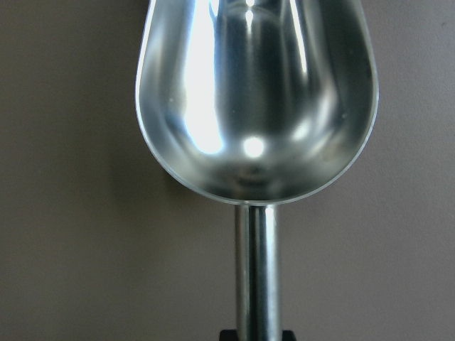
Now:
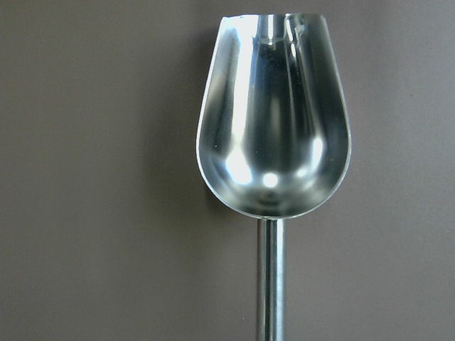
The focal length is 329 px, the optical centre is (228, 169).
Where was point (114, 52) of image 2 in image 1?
out of view
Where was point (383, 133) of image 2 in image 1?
[405, 78]
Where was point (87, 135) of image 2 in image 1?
out of view
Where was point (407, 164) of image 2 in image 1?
[437, 120]
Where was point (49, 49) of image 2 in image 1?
out of view
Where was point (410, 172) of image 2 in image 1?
[441, 131]
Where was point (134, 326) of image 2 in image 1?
out of view
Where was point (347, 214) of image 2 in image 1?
[357, 190]
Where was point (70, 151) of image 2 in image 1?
out of view
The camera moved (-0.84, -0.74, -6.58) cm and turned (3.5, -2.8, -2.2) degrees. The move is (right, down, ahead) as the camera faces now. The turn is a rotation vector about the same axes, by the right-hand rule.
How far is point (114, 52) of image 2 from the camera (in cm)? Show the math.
In image 1: out of view, so can't triangulate
Depth by eye ≈ 24.5 cm
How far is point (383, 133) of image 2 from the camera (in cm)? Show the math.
In image 1: (405, 78)
Lens distortion: small
Corrected for the turn = (405, 78) rotated by (-3.5, 2.8, 2.2) degrees = (427, 104)
Parallax in x = 427 − 383 = 44 px
Pixels from centre = 427 − 228 = 199 px
Depth = (focal length × move right − pixels from centre × move ahead) ÷ parallax = (329 × (-0.84) − 199 × (-6.58)) ÷ 44 = (-276.36 − (-1309.42)) ÷ 44 = 1033.06 ÷ 44 = 23.5 cm
